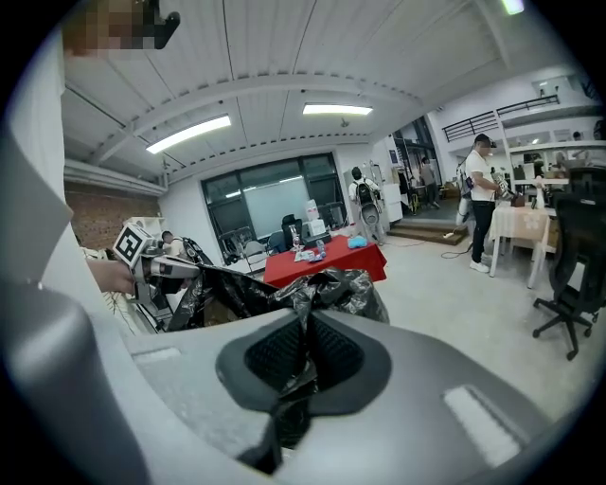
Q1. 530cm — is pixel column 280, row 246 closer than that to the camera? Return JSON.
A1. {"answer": true}

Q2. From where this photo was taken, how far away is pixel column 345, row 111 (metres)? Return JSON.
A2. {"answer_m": 1.78}

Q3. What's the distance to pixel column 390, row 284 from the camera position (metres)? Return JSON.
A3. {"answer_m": 1.61}

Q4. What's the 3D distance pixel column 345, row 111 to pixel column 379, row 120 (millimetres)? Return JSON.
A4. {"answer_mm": 1719}

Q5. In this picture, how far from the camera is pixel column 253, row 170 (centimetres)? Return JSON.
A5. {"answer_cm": 335}

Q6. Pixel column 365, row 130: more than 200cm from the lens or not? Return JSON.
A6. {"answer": true}

